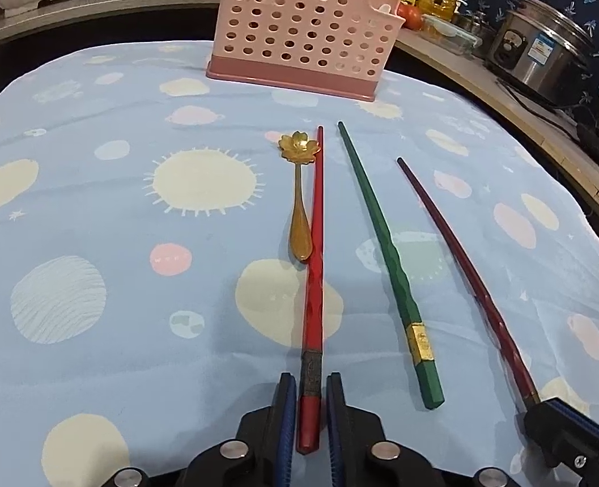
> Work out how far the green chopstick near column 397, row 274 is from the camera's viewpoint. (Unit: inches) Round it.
7
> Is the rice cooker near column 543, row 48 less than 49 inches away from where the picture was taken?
yep
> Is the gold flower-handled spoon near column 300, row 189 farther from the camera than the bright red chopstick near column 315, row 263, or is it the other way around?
gold flower-handled spoon
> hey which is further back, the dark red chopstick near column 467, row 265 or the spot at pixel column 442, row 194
spot at pixel column 442, row 194
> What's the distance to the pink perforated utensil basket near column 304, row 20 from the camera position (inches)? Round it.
11
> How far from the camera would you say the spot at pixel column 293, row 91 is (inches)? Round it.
13
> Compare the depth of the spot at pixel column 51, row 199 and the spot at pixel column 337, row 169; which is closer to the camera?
spot at pixel column 51, row 199
